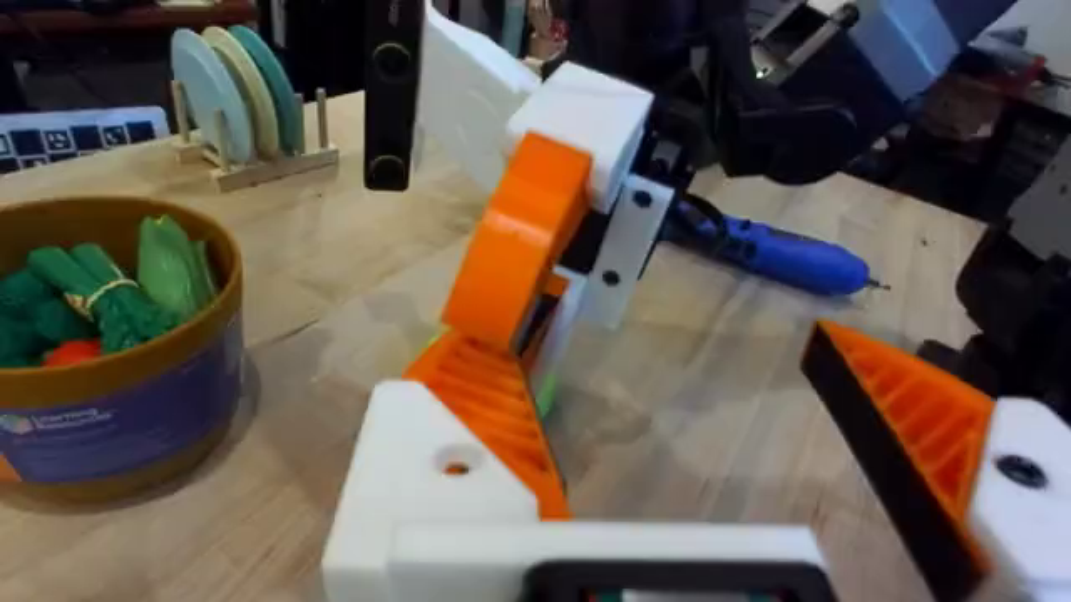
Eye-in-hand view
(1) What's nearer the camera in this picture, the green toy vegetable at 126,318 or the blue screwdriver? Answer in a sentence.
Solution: The closer one is the green toy vegetable.
